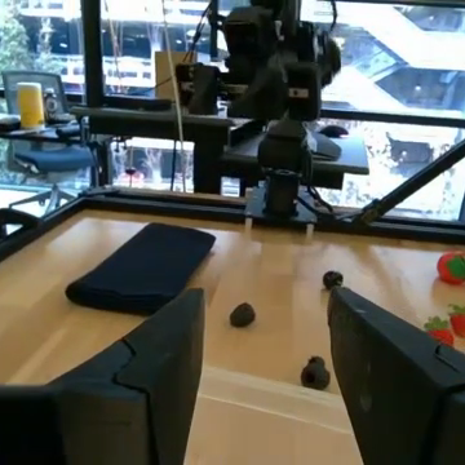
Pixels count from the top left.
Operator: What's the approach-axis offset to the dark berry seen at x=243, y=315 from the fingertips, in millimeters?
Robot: 300 mm
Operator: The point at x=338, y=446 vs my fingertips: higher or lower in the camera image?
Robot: lower
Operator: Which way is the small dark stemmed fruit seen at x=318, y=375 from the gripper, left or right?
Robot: right
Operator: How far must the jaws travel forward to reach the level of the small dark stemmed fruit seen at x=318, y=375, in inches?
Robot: 8.0 in
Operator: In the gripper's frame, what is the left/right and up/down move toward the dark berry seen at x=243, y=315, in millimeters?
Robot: 2 mm right, then 179 mm down
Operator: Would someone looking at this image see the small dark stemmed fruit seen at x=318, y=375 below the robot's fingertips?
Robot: yes
